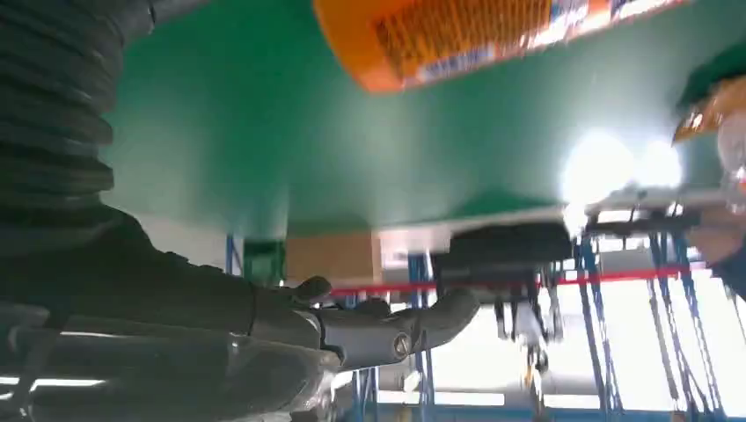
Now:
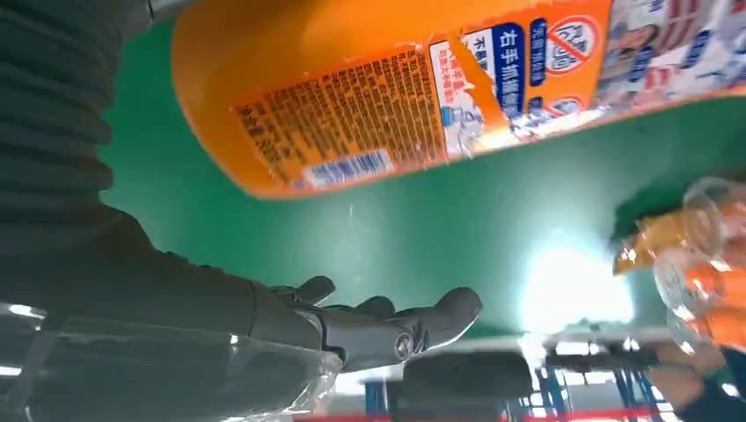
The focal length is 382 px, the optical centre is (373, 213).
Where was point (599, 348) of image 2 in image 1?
[641, 214]
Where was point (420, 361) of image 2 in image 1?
[465, 235]
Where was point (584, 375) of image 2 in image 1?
[622, 241]
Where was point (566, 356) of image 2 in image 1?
[606, 223]
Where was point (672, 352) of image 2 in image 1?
[716, 215]
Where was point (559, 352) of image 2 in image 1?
[600, 219]
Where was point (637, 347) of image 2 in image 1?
[680, 211]
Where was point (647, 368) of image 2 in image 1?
[689, 230]
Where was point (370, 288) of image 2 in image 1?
[429, 174]
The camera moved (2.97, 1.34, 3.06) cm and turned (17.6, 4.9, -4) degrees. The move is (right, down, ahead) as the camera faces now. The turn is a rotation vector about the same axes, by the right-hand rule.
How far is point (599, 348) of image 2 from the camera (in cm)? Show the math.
In image 1: (641, 214)
Lens distortion: small
Without the rotation = (641, 214) rotated by (-17.6, -4.9, 4) degrees = (603, 350)
Disparity in x = 603 - 599 = 4 px, too small to triangulate
Depth: about 79.5 cm
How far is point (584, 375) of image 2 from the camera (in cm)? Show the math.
In image 1: (622, 241)
Lens distortion: small
Without the rotation = (622, 241) rotated by (-17.6, -4.9, 4) degrees = (588, 378)
Disparity in x = 588 - 584 = 4 px, too small to triangulate
Depth: about 78.9 cm
